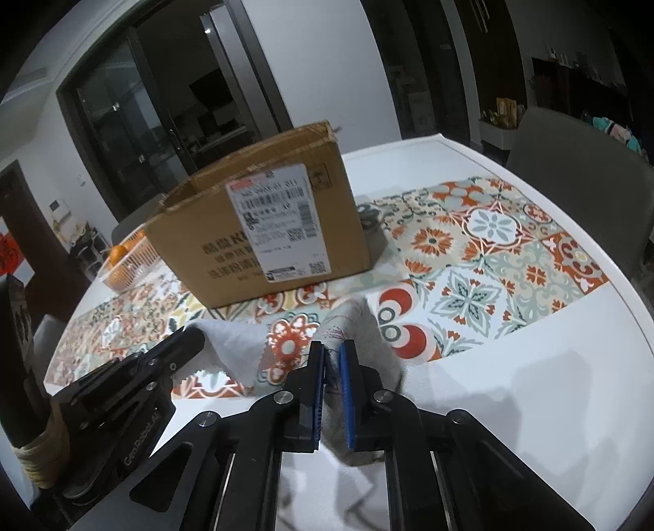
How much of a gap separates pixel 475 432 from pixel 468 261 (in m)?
0.23

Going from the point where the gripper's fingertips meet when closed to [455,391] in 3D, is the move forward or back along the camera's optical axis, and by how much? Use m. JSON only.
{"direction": "forward", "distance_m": 0.038}

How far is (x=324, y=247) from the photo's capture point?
10.12 inches

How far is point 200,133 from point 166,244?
3.87 meters

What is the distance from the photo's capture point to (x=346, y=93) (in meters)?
1.10

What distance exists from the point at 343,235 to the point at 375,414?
19.6 centimetres

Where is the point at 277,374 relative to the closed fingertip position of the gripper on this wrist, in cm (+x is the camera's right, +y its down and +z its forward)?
(-5.2, 5.3, 9.8)

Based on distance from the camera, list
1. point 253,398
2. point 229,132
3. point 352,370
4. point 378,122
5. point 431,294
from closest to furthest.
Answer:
1. point 352,370
2. point 253,398
3. point 431,294
4. point 378,122
5. point 229,132

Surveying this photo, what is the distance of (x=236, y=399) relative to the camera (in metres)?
0.22

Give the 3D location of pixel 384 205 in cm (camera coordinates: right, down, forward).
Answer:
(8.5, -12.0, 38.0)

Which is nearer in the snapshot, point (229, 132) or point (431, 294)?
point (431, 294)

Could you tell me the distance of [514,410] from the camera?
137 millimetres

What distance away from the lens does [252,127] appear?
1402mm

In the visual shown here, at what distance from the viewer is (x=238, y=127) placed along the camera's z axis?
296.8cm

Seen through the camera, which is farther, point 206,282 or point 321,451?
point 206,282

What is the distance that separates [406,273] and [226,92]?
375.9cm

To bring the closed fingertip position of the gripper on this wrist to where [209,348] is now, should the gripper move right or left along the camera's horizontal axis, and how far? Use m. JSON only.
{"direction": "left", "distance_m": 0.091}

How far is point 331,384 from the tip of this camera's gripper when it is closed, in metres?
0.02

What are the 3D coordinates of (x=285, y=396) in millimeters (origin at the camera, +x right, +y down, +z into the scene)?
(-15, 40, 79)

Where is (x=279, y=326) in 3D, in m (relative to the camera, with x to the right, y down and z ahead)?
(-0.056, 0.049, 0.270)

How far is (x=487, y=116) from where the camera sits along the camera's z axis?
1627 mm

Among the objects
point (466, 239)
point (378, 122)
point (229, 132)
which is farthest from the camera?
point (229, 132)

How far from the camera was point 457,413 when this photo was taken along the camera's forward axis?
0.221 feet

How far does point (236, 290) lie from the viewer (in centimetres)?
29.7

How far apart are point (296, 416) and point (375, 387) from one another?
0.106 ft

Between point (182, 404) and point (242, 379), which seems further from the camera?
point (182, 404)

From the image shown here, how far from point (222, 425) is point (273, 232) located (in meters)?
0.20
